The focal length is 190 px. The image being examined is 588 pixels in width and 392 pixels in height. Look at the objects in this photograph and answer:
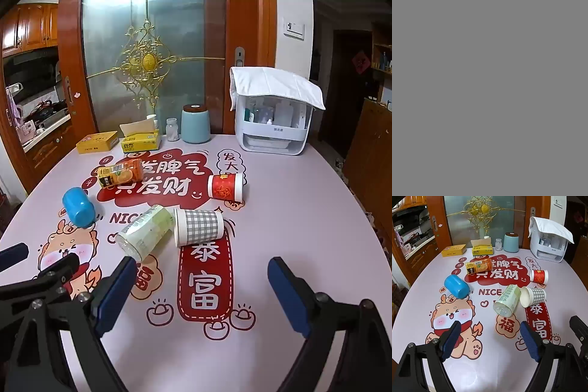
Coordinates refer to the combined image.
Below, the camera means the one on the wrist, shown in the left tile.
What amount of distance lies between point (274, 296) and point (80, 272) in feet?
1.196

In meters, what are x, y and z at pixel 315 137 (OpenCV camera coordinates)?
(2.078, -1.063, 2.632)

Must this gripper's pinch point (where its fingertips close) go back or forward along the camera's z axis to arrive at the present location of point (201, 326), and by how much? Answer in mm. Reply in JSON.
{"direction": "forward", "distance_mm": 101}

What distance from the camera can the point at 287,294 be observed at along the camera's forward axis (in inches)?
3.18

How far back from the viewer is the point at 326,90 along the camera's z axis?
2101mm

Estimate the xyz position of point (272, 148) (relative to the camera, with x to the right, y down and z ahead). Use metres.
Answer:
(0.272, -0.173, 0.605)

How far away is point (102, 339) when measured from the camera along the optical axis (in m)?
0.199

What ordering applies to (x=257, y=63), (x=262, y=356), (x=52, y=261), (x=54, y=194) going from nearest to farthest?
(x=262, y=356) → (x=52, y=261) → (x=54, y=194) → (x=257, y=63)

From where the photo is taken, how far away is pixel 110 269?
11.90 inches

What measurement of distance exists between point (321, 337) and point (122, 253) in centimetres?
35.4

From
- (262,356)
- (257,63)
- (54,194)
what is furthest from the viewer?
(257,63)

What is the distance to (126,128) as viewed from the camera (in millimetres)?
604

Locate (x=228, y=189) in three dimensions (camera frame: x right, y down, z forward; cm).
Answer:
(7.1, -1.4, 39.5)

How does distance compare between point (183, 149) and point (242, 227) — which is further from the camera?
point (183, 149)

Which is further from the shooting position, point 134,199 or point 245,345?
point 134,199

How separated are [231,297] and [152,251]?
0.549ft

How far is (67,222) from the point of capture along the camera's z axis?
1.282 ft

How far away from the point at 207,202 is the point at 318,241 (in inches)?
10.70

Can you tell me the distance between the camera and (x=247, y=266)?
303 mm

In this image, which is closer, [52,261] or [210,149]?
[52,261]

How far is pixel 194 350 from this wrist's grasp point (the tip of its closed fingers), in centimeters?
19.2

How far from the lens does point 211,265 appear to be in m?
0.311

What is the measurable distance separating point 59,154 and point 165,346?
1813mm

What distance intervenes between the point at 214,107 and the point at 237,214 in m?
0.512

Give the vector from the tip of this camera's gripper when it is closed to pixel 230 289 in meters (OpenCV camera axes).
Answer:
(0.051, 0.110, 0.147)

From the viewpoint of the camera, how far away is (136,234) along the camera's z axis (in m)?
0.291

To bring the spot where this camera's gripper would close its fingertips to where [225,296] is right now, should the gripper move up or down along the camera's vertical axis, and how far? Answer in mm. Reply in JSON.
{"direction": "down", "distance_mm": 117}
